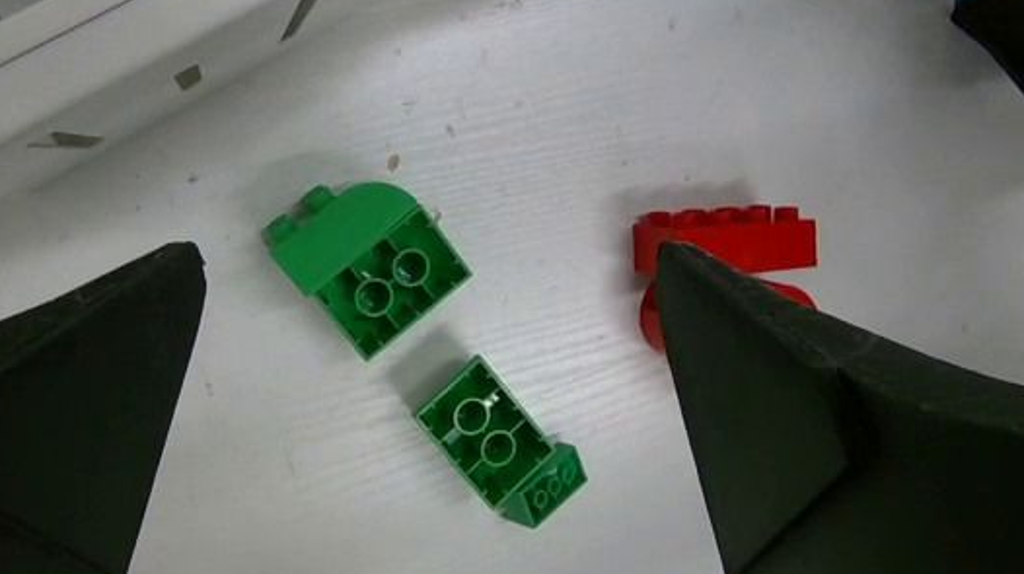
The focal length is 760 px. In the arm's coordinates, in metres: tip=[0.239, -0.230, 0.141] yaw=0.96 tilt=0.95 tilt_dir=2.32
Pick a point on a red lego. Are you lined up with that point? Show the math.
Red lego: at (762, 238)
Going straight down, the gripper lands at: (348, 237)
Error right in the image ≈ 0.158 m
Error up in the image ≈ -0.003 m
Image right, in the arm's axes = (cos(yaw), sin(yaw)) = (cos(0.96), sin(0.96)) = (0.574, 0.819)
Image up, in the arm's axes = (-sin(yaw), cos(yaw)) = (-0.819, 0.574)
Move = error right × image right + error up × image up = 0.158 × (0.574, 0.819) + (-0.003) × (-0.819, 0.574) = (0.093, 0.128) m
New position = tip + move = (0.239, -0.230) + (0.093, 0.128) = (0.332, -0.102) m
Distance to move = √(0.093² + 0.128²) = 0.158 m
Lined up (within 0.02 m)? 0.158 ≥ 0.02, so no
